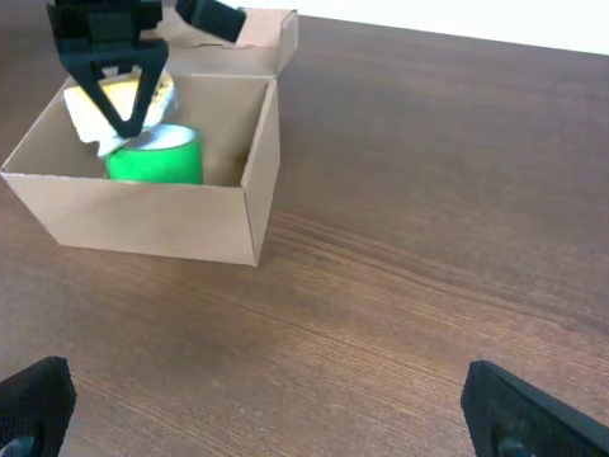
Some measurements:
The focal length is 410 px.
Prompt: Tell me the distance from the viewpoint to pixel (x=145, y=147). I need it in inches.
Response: ~13.0 inches

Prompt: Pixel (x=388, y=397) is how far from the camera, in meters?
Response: ~0.296 meters

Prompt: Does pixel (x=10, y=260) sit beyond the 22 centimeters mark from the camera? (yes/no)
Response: yes

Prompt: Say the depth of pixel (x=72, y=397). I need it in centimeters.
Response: ~9.3 centimeters

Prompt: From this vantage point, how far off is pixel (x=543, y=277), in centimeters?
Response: ~35.7 centimeters

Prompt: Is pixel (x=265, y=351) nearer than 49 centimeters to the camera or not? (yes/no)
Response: yes

